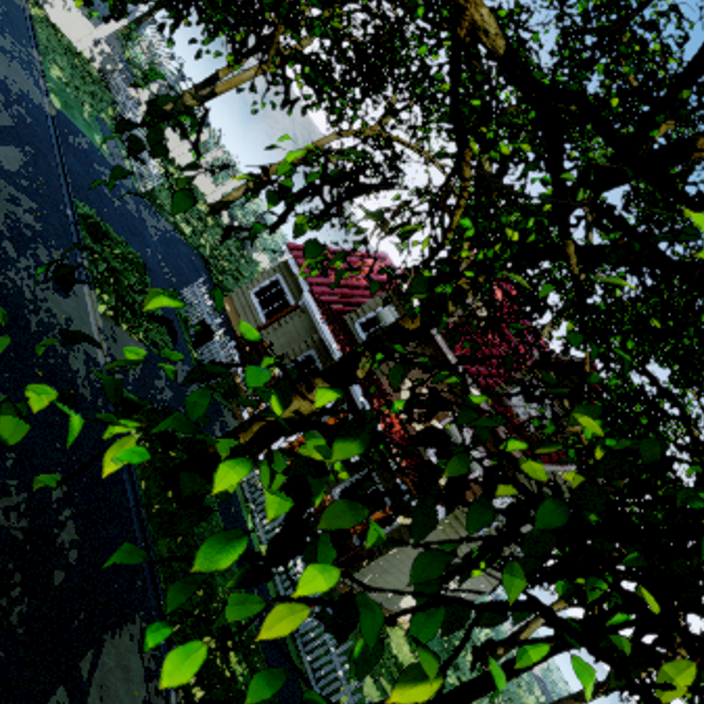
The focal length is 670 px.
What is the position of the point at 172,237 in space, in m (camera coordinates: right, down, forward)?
(-6.53, -4.31, 25.12)

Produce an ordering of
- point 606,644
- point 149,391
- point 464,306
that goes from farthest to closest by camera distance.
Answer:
point 149,391, point 464,306, point 606,644

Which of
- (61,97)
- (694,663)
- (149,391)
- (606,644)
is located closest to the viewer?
(694,663)

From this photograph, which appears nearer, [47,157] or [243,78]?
[47,157]

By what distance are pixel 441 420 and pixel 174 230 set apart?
13.2 meters

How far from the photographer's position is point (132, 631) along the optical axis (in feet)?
31.7

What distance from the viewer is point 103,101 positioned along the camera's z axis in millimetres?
27952

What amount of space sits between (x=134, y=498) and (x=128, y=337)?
4.97 m

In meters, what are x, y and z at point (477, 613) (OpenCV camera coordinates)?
(0.42, 0.86, 2.22)

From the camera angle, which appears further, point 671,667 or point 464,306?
point 464,306

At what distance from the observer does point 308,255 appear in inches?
136

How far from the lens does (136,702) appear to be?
8.90 meters

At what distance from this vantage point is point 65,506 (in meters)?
9.90

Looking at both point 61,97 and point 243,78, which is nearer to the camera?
point 61,97

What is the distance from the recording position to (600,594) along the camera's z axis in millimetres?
2441

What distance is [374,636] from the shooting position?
1.84 metres

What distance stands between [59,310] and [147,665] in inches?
274

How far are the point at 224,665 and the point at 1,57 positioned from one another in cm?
1729

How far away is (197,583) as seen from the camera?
2.26 m

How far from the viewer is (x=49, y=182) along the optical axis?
667 inches

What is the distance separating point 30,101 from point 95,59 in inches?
496

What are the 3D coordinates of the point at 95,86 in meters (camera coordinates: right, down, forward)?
(-10.50, -11.04, 28.11)

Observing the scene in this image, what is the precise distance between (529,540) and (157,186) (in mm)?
26582
